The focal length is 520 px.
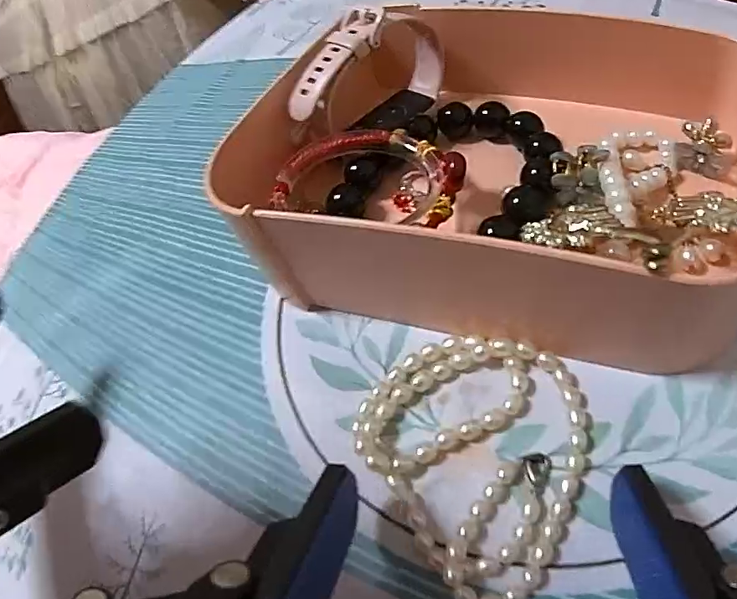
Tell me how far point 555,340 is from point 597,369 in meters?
0.016

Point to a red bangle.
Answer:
[348, 143]

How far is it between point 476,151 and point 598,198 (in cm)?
6.5

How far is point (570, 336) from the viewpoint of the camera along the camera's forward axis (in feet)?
0.425

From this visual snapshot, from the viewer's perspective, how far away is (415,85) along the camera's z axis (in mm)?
223

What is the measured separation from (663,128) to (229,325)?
191mm

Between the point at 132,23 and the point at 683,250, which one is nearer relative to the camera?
the point at 683,250

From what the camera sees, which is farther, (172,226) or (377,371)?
(172,226)

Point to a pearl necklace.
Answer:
[482, 459]

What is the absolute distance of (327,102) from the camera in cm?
18.3

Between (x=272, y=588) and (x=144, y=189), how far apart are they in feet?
0.833

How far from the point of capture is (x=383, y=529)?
0.424ft

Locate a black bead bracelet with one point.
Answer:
[524,141]

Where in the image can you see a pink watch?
(348, 57)

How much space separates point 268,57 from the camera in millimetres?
322

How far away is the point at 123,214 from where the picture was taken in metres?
0.263

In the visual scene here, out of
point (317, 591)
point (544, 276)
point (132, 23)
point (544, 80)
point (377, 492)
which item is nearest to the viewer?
point (317, 591)

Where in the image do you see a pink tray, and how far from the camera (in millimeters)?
(482, 300), 133 millimeters

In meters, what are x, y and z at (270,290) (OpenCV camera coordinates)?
(-0.037, -0.004, 0.192)

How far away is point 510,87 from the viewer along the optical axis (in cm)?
21.1

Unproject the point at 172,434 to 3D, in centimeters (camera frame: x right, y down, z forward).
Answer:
(-7.1, 4.5, 16.9)

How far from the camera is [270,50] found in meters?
0.330
